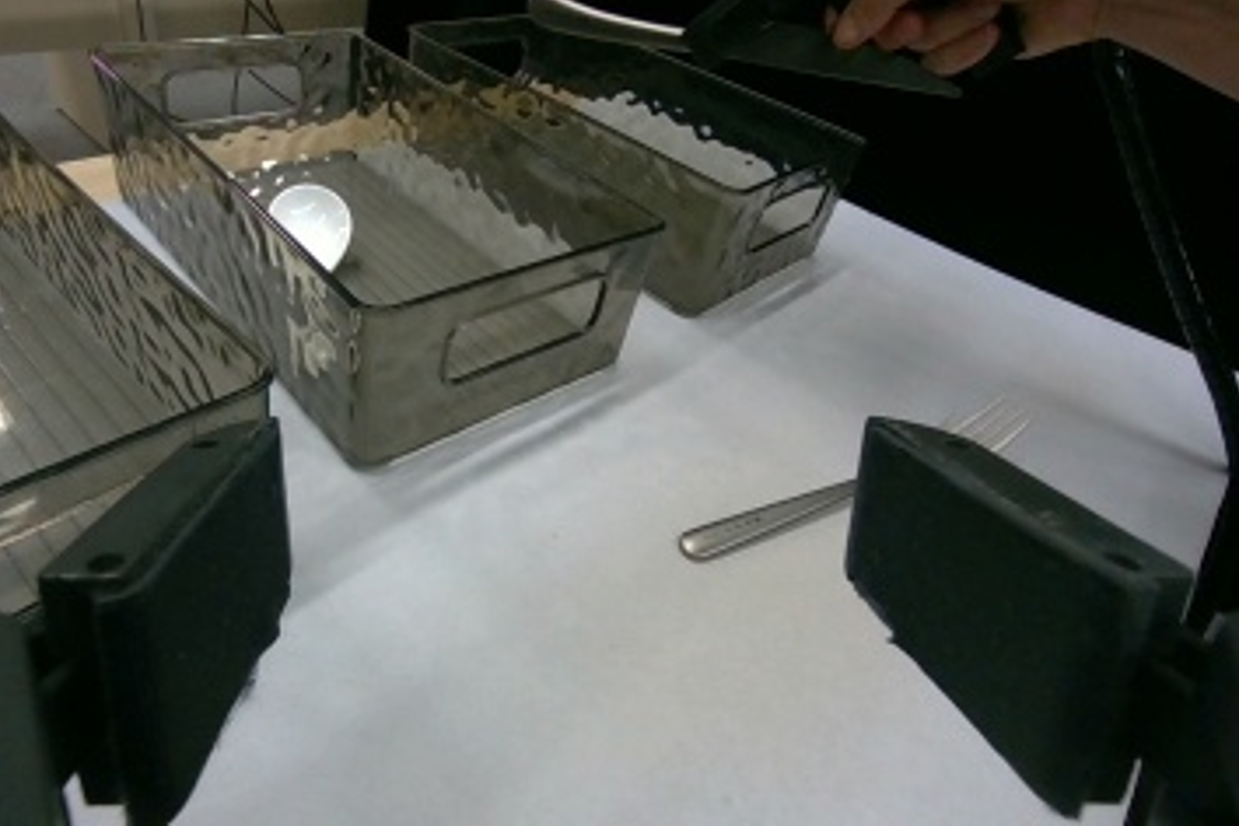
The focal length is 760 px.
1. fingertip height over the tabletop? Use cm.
The tips are 14 cm up.
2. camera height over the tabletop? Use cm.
It's 22 cm up.
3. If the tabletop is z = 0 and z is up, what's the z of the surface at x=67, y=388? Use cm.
It's 0 cm up.
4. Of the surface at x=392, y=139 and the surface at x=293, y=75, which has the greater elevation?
The surface at x=293, y=75 is higher.
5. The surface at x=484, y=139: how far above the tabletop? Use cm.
Its height is 6 cm.
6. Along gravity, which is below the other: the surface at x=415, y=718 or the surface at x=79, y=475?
It's the surface at x=415, y=718.
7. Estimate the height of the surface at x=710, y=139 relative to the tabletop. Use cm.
It's 4 cm up.
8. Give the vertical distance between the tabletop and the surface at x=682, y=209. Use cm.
It's 6 cm up.
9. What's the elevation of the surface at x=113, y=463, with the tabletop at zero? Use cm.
Its height is 7 cm.
